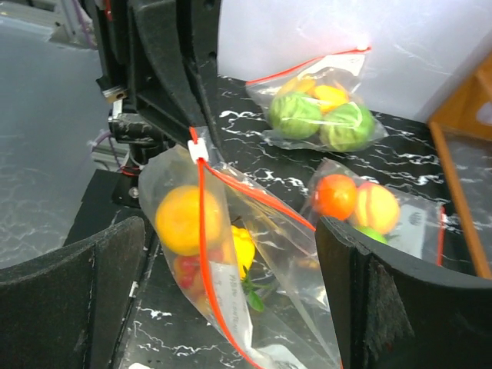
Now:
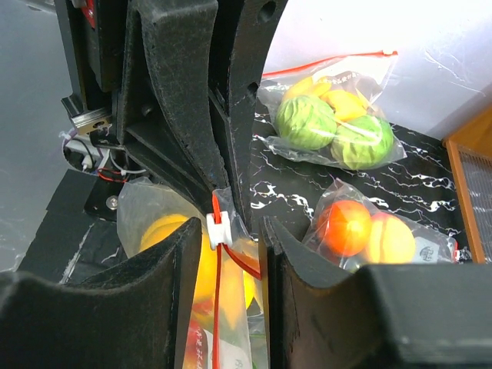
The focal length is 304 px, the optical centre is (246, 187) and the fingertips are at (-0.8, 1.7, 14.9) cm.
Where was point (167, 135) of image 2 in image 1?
[164, 98]
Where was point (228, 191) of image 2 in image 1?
[206, 129]
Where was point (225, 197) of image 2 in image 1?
[204, 134]
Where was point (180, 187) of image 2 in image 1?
[176, 136]
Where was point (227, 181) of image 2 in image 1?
[204, 121]
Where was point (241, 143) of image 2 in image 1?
[210, 93]
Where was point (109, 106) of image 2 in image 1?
[125, 82]
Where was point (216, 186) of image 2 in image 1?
[195, 124]
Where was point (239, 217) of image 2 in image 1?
[216, 150]
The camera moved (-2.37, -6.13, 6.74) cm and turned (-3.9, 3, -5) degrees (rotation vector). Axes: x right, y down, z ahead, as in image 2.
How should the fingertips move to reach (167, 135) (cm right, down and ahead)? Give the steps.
Match in image 1: (164, 98)
Lens distortion: small
Corrected for the turn = (164, 98) rotated by (3.9, -3, 5) degrees = (154, 66)
Parallax in y = 66 - 135 = -69 px
Pixels from centre = 66 - 187 = -121 px
Depth = (focal length · move down - pixels from centre · move ahead) / parallax = (304 · (-6.13) - (-121) · 6.74) / (-69) = (-1863.52 - (-815.54)) / (-69) = -1047.98 / (-69) = 15.2 cm
Right of the camera = (x - centre x) · depth / focal length = (167 - 246) · 15.2 / 304 = -3.9 cm
Down from the camera = (y - centre y) · depth / focal length = (135 - 187) · 15.2 / 304 = -2.6 cm
From the fingertips = (right, down, depth) - fingertips = (-3.9, -2.6, 15.2) - (-0.8, 1.7, 14.9) = (-3.1, -4.3, 0.3) cm
Between the fingers? no
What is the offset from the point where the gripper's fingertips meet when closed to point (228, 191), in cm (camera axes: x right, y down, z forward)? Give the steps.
Match in image 1: (206, 129)
Lens distortion: small
Corrected for the turn = (206, 129) rotated by (3.9, -3, 5) degrees = (195, 103)
Parallax in y = 103 - 191 = -88 px
Pixels from centre = 103 - 187 = -84 px
Depth = (focal length · move down - pixels from centre · move ahead) / parallax = (304 · (-6.13) - (-84) · 6.74) / (-88) = (-1863.52 - (-566.16)) / (-88) = -1297.36 / (-88) = 14.7 cm
Right of the camera = (x - centre x) · depth / focal length = (228 - 246) · 14.7 / 304 = -0.9 cm
Down from the camera = (y - centre y) · depth / focal length = (191 - 187) · 14.7 / 304 = 0.2 cm
From the fingertips = (right, down, depth) - fingertips = (-0.9, 0.2, 14.7) - (-0.8, 1.7, 14.9) = (-0.1, -1.5, -0.2) cm
Between the fingers? maybe
